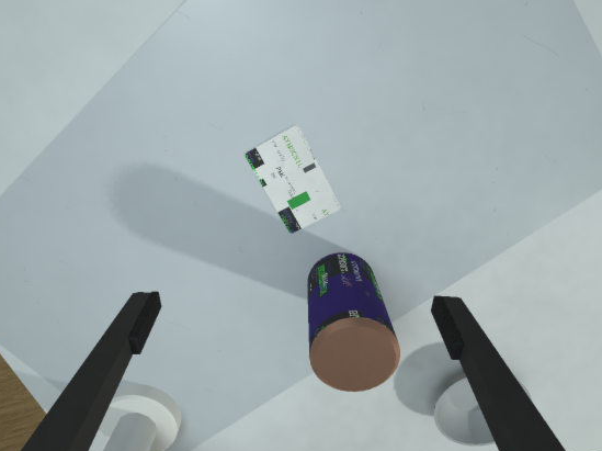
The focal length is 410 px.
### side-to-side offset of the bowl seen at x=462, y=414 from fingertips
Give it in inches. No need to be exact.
7 in to the right

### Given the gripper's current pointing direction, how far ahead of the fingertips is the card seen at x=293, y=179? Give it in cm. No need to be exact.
roughly 24 cm

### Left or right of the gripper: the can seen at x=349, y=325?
right

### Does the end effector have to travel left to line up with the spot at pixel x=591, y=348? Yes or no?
no

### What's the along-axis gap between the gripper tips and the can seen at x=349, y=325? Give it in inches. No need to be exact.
roughly 5 in

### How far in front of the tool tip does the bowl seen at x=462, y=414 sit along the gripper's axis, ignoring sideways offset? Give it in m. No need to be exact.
roughly 0.20 m

